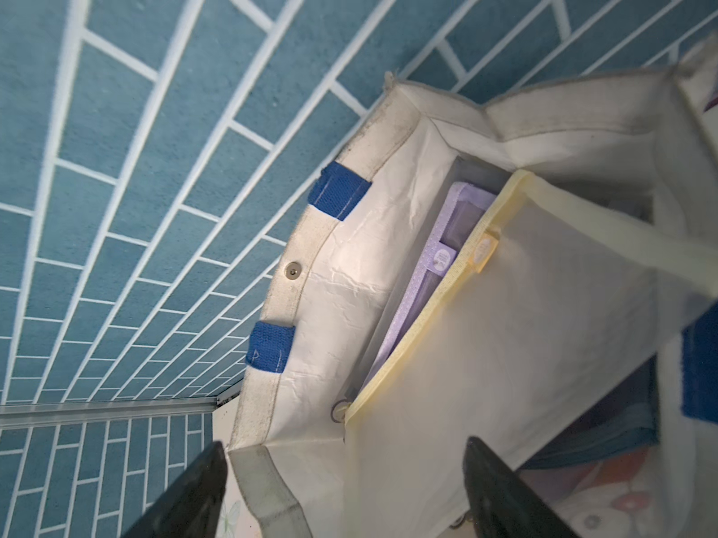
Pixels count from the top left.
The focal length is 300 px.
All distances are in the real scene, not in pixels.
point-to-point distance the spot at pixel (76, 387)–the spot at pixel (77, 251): 40.8 cm.
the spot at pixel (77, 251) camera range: 25.9 cm.
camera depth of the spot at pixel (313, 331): 27.2 cm.
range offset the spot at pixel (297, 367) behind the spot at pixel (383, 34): 7.0 cm.
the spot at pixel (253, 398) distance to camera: 24.0 cm.
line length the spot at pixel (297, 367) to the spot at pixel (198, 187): 16.5 cm.
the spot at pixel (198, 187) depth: 24.1 cm.
